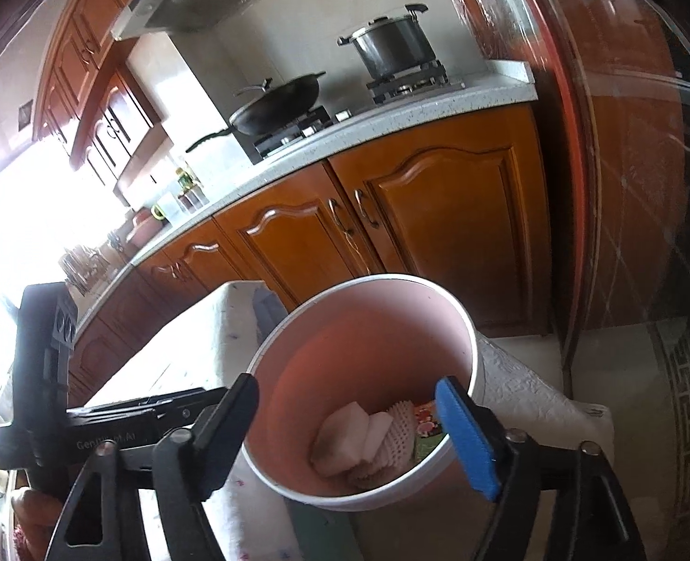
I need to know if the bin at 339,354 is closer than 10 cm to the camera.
No.
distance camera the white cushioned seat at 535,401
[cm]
About 30 cm.
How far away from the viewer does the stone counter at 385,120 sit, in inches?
About 19 in.
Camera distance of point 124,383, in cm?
About 44 cm.
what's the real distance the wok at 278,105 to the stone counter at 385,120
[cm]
About 44 cm.
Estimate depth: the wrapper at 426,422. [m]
About 0.28 m.
